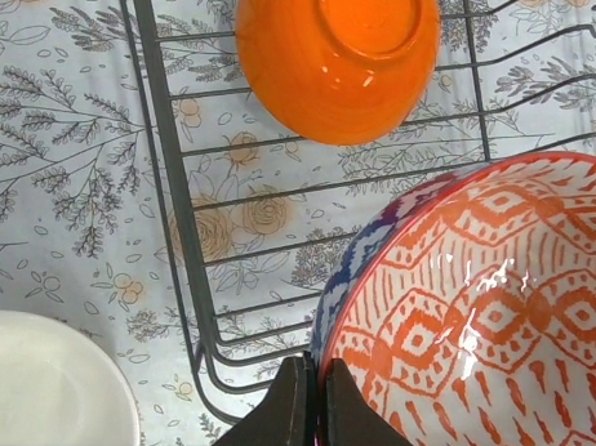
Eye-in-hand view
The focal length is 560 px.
Pushed sideways the short way to the frame's border, which border does the pink patterned bowl seen at (490, 320) hit, right or left? Return JSON.
Answer:
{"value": "right"}
Say the pink patterned bowl seen at (490, 320) is blown leftward. Does it drift toward the middle or the edge of the image? Return JSON.
Answer:
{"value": "the middle"}
